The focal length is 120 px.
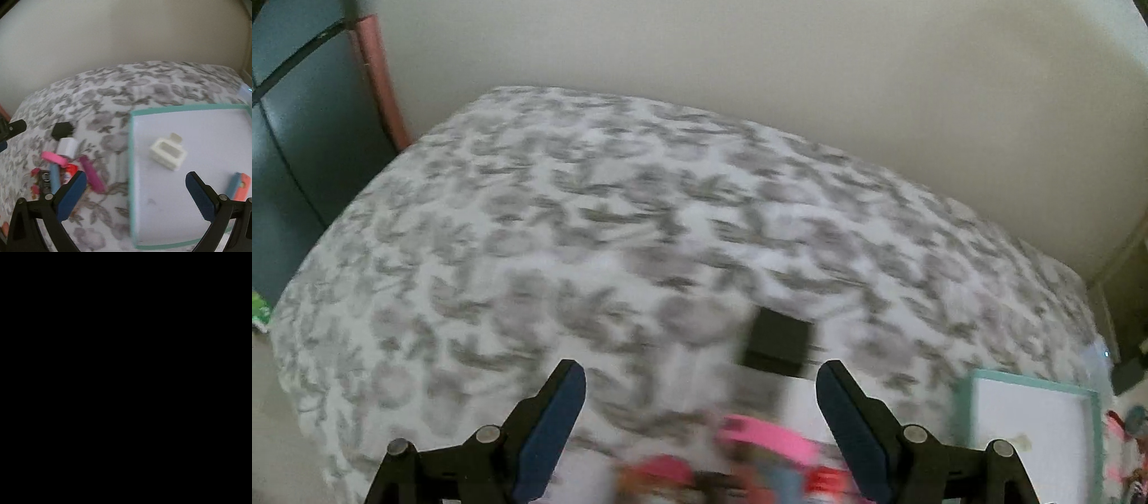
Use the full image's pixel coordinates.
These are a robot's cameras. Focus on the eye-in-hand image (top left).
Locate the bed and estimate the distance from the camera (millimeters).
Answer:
(114, 100), 305 millimeters

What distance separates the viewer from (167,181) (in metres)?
0.163

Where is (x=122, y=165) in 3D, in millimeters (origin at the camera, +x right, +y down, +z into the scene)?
(-7, 68, 202)

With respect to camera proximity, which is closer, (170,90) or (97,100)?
(170,90)

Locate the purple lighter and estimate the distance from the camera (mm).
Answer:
(92,177), 190 mm

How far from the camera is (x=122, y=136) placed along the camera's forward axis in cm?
23.8

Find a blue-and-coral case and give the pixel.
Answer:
(239,187)

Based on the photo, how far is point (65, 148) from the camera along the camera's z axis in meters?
0.222

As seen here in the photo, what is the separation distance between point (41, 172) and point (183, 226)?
0.283m

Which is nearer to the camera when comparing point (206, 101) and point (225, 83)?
point (206, 101)

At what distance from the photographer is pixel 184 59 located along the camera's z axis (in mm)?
391

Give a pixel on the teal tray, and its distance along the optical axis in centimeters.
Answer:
(131, 155), 17.9 centimeters

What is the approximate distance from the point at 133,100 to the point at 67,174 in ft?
0.727

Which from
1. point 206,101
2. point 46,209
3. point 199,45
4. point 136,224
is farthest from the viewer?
point 199,45

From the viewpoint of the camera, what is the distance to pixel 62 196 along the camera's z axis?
62 millimetres

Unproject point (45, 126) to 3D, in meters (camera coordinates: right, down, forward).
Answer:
(-0.270, -0.005, 0.332)

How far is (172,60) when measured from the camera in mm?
408

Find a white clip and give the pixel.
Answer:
(168, 153)

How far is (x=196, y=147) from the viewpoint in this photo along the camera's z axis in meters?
0.183

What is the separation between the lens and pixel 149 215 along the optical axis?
0.454 ft

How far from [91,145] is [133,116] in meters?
0.107

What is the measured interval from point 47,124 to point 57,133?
126 mm
